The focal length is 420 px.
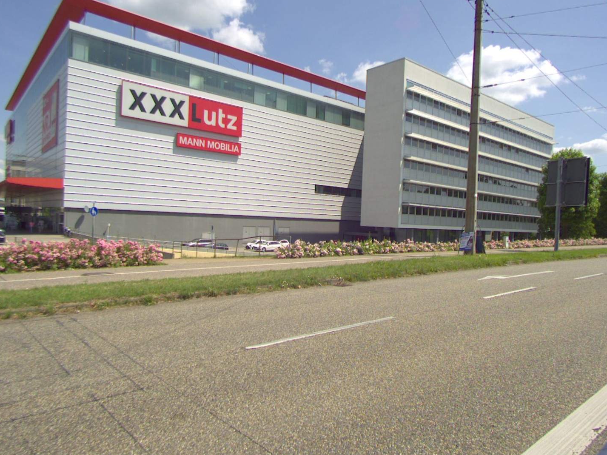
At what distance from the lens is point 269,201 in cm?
6860

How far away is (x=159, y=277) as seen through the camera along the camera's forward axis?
9.98 m

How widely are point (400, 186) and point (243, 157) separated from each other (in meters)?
24.2

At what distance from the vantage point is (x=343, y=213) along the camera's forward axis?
262 feet

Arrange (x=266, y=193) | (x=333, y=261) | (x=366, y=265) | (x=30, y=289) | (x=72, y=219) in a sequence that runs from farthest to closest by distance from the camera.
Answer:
(x=266, y=193)
(x=72, y=219)
(x=333, y=261)
(x=366, y=265)
(x=30, y=289)

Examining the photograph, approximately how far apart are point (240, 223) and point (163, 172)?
1431 centimetres

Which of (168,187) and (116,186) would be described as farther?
(168,187)

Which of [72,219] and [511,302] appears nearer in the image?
[511,302]

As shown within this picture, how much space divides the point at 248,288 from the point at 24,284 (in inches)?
184

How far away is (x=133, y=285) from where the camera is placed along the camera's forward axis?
8.57 meters

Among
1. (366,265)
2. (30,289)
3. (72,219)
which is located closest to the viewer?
(30,289)

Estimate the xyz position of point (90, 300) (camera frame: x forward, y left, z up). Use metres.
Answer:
(7.31, 3.74, -1.23)

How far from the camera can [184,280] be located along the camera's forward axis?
9.31 metres

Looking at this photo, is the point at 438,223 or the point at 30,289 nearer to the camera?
the point at 30,289

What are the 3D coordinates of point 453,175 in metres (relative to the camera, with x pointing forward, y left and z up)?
(73.04, -25.62, 8.58)

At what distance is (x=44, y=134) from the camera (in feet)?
193

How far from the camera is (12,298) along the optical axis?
6.92 meters

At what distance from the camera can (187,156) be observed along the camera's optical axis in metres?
59.2

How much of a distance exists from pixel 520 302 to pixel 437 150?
6491 cm

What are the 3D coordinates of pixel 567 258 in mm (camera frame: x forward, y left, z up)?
(21205, -12938, -1472)

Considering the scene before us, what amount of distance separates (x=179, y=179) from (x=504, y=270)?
166 feet

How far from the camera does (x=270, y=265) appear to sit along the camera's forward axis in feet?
44.2

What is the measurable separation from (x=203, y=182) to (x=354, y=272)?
5206cm
